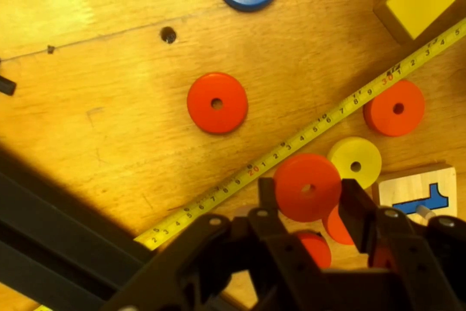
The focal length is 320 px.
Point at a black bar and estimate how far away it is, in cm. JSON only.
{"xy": [51, 224], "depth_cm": 18.5}
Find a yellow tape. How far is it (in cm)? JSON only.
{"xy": [301, 138], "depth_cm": 19.9}
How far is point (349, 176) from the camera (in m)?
0.208
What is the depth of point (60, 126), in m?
0.198
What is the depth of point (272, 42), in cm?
19.3
